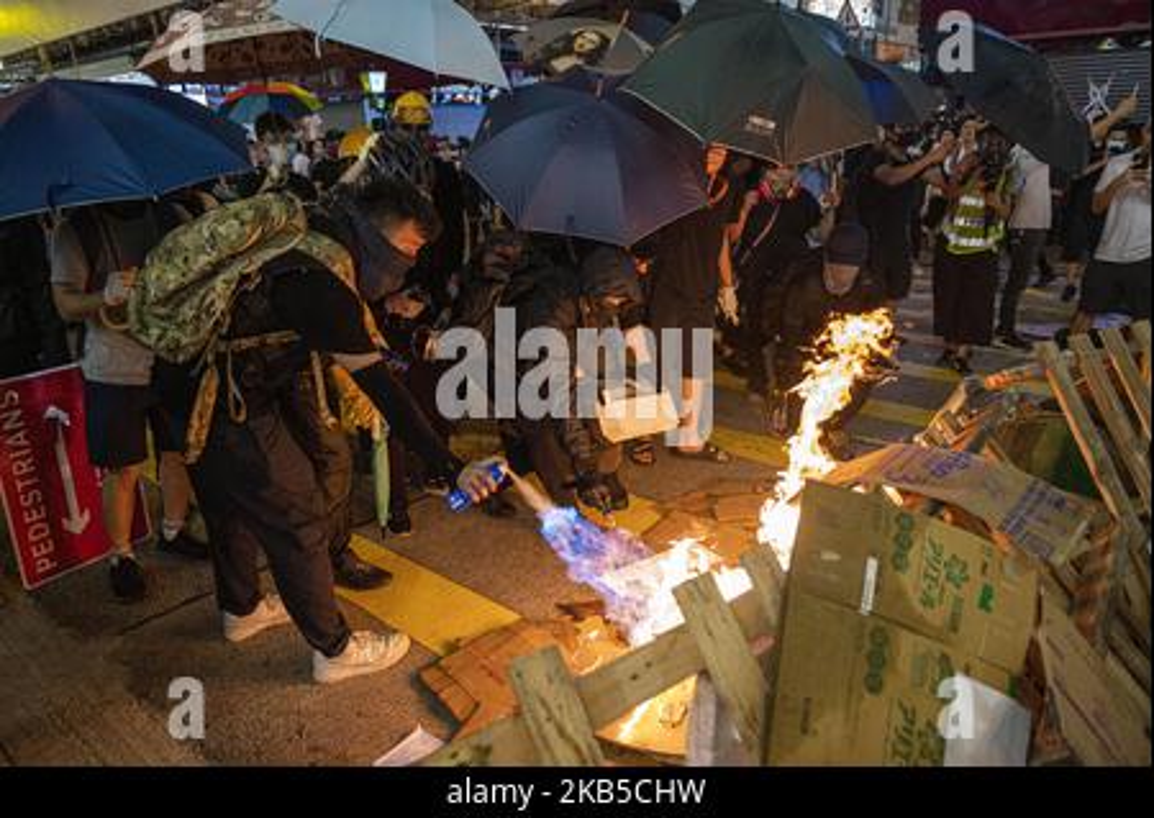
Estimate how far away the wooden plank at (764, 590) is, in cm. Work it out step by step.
Edges: (749, 548), (777, 631)
Real size ≈ 26.8 cm
Size in the image = √((777 − 749)² + (631 − 548)²) = 88 px
Focal length ≈ 820 px
Depth = focal length × real size / size in the image = 820 × 26.8 / 88 = 249.7 cm
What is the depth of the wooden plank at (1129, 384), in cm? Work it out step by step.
Edges: (1102, 331), (1148, 441)
Real size ≈ 39.8 cm
Size in the image = √((1148 − 1102)² + (441 − 331)²) = 119 px
Depth = focal length × real size / size in the image = 820 × 39.8 / 119 = 274.3 cm
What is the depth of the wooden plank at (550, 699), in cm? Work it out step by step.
Edges: (531, 652), (573, 766)
Real size ≈ 32.1 cm
Size in the image = √((573 − 531)² + (766 − 652)²) = 121 px
Depth = focal length × real size / size in the image = 820 × 32.1 / 121 = 217.5 cm
